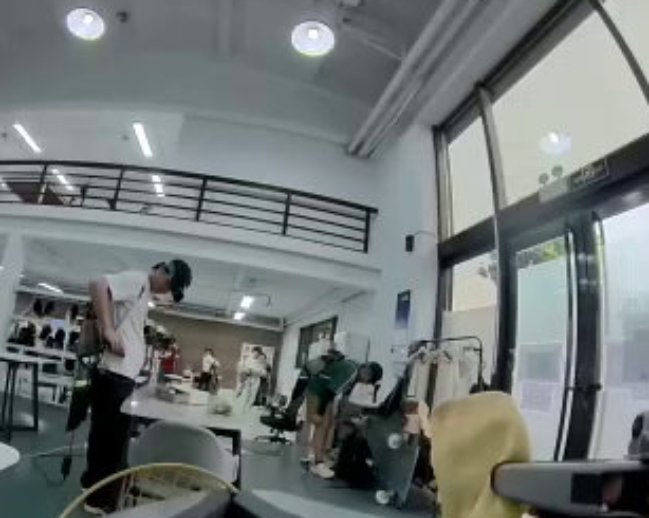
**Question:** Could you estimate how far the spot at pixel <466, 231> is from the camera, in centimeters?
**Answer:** 363

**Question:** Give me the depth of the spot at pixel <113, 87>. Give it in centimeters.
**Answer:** 418

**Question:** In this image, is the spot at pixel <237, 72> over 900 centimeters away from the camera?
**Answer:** Nope

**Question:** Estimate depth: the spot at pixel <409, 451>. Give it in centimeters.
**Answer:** 236

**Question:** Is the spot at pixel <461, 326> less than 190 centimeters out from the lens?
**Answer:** Nope

